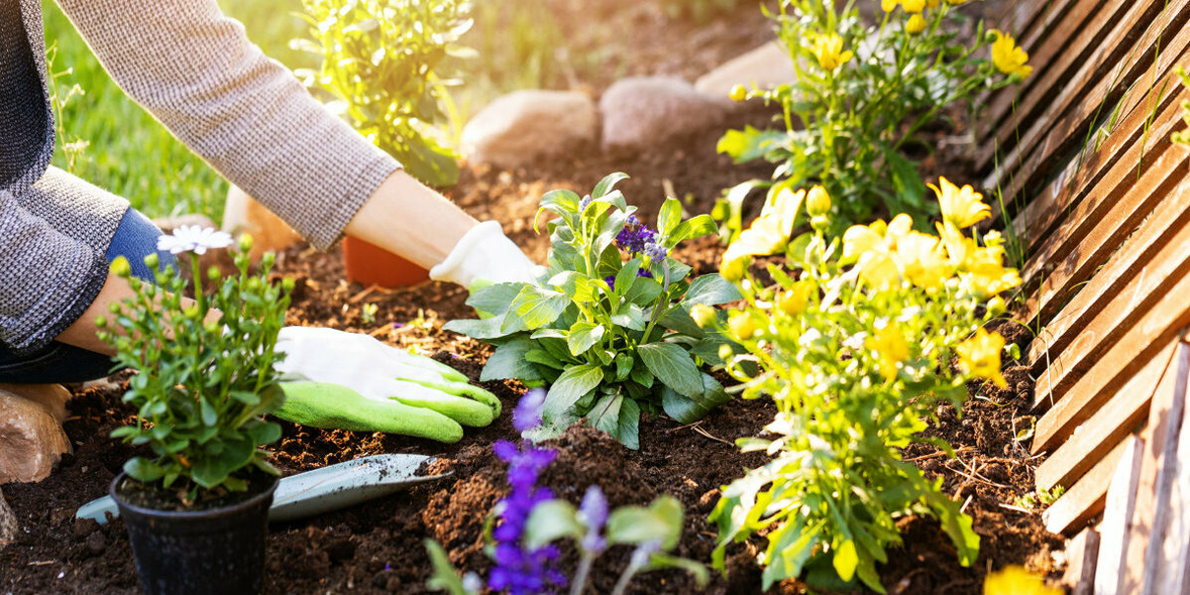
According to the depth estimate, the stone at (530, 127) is 6 ft from the camera.
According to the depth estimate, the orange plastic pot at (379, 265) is 5 ft from the camera.
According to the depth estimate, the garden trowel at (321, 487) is 4 ft from the camera.
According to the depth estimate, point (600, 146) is 6 ft from the camera.
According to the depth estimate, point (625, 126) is 6 ft from the camera.
